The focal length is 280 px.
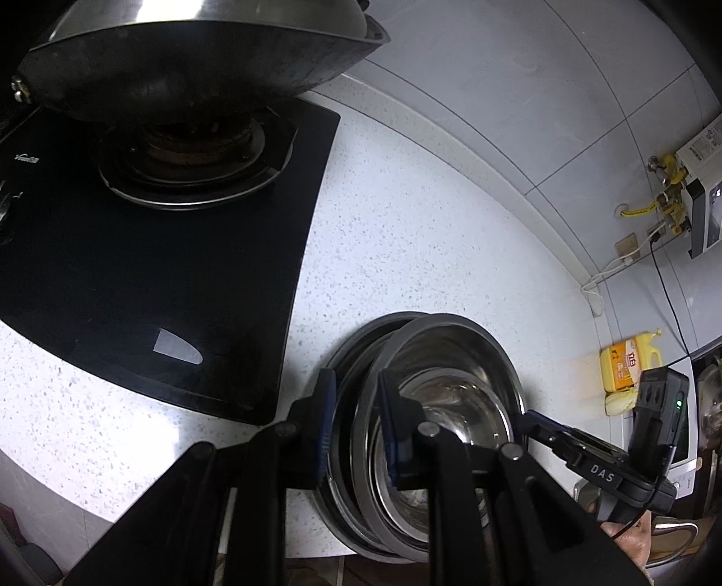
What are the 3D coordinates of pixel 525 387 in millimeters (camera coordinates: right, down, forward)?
(219, 110, 300)

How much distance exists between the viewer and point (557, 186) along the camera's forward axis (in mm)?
445

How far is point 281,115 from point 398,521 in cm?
40.1

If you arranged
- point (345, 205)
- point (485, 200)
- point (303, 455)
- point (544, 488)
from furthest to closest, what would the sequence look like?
point (485, 200), point (345, 205), point (303, 455), point (544, 488)

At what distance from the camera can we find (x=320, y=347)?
18.9 centimetres

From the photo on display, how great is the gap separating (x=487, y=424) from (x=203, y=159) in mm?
322

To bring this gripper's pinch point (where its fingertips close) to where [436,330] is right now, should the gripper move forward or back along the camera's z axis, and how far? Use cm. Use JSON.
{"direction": "forward", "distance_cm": 5.5}

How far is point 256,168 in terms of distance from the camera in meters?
0.209

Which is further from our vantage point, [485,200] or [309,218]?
[485,200]

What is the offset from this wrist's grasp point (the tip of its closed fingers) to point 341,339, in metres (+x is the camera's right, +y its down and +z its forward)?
(-0.011, -0.008, 0.070)

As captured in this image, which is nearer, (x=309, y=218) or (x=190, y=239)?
(x=190, y=239)

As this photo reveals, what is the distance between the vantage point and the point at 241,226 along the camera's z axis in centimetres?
19.0

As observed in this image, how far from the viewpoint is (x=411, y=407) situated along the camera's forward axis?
9.6 centimetres

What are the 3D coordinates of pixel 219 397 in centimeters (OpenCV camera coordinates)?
(-8.0, 5.5, 14.0)

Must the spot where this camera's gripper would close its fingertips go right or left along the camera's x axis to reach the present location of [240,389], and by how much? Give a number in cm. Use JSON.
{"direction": "left", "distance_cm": 6.9}

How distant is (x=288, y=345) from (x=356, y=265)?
0.094 m

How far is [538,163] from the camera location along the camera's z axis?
41.3 centimetres

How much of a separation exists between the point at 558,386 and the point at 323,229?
442 millimetres

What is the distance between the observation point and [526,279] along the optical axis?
16.78 inches

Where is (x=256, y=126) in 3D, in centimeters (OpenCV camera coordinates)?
(-10.0, -17.3, 21.9)

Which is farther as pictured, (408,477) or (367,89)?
(367,89)

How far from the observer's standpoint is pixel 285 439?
7.5 centimetres

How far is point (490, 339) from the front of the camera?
0.709 feet

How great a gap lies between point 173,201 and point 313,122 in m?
0.217

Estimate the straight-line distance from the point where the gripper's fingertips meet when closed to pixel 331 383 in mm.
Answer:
22

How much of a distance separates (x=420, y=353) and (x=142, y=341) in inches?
7.10

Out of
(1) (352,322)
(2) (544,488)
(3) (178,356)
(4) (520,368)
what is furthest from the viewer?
(4) (520,368)
